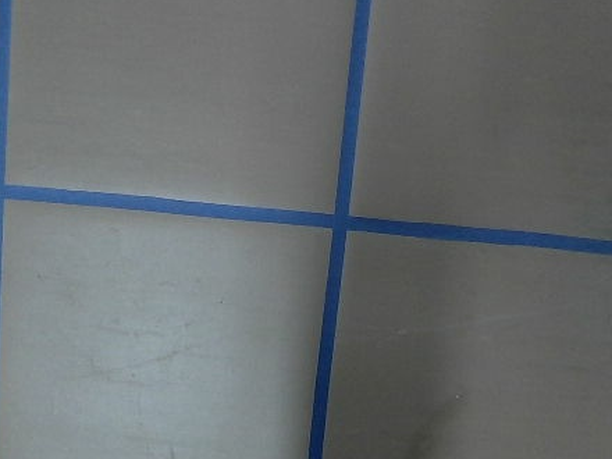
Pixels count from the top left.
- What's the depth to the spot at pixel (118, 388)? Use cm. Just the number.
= 46.0
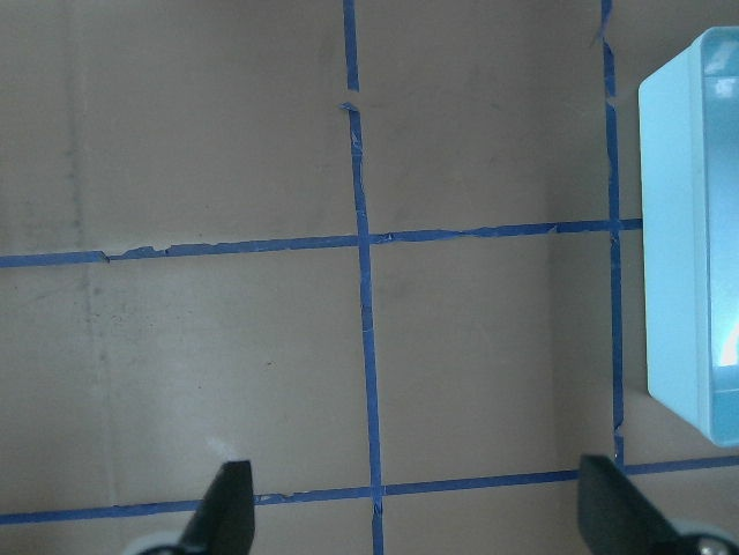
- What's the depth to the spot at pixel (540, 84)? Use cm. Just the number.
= 49.0
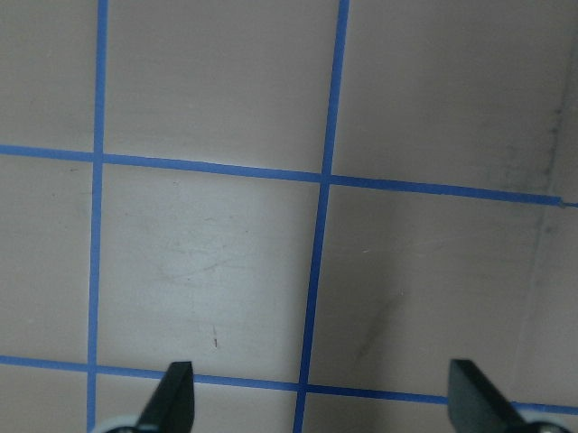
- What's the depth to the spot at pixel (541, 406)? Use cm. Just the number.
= 48.1
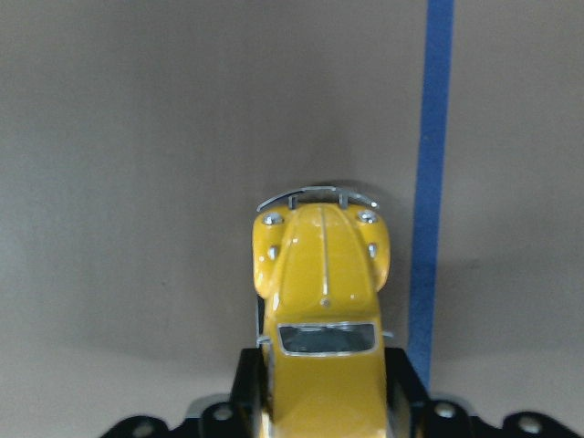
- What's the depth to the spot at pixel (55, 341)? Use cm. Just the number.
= 16.4
